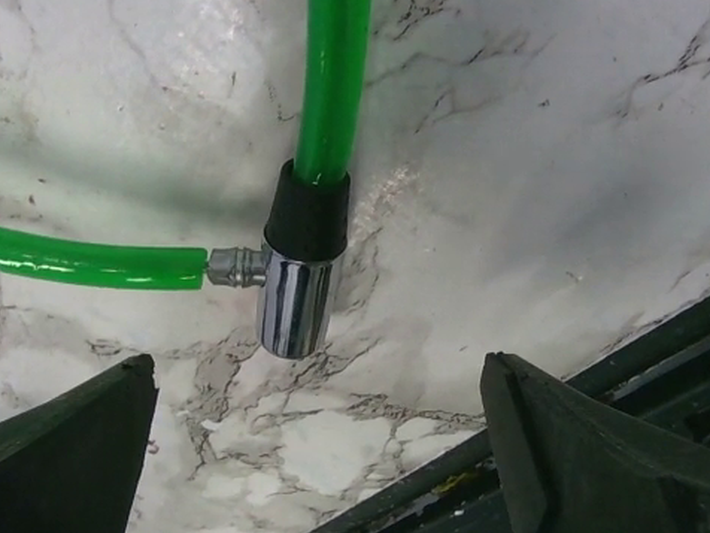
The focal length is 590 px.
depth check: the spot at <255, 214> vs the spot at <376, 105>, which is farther The spot at <255, 214>, I'd say.
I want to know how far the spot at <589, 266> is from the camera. It's about 16.3 centimeters away.
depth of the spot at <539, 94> 13.8 centimeters or so.
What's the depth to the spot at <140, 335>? I'd estimate 20.3 centimeters.
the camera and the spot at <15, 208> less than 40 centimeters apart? yes
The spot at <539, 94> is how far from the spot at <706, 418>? ~12.6 centimeters
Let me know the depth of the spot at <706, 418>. Looks like 18.9 centimeters.
